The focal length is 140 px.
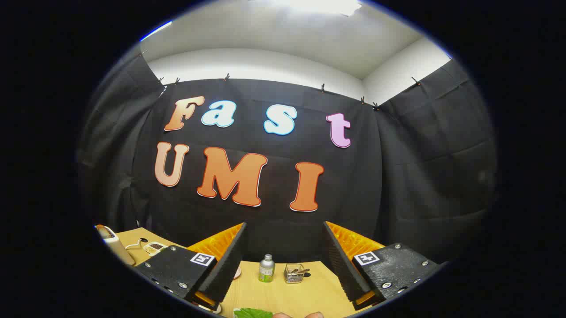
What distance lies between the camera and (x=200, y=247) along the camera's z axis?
78mm

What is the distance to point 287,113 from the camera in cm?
87.1

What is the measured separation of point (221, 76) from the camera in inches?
47.98

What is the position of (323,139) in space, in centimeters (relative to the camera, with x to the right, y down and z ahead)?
(22.1, -17.4, 84.8)

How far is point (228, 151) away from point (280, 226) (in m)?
0.55

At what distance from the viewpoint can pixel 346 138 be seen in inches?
34.42

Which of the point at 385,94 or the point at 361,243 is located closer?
the point at 361,243

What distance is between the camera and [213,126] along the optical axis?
0.81 m

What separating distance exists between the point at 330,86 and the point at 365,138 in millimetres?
999

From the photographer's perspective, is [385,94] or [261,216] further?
[385,94]

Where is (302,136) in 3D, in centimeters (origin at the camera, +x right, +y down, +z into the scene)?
(9.0, -19.0, 83.7)

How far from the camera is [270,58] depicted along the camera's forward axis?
1397mm

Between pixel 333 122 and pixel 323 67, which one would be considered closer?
pixel 333 122

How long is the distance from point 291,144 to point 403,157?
71.9 cm

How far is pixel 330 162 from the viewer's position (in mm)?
817

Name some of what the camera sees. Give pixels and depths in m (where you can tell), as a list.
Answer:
- wooden table (305, 291)
- green label (266, 268): 0.388 m
- leafy greens (253, 313)
- little wire basket (294, 272)
- white toaster (111, 240)

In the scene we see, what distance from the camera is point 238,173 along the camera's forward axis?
74.4 centimetres

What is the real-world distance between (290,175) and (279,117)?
416mm
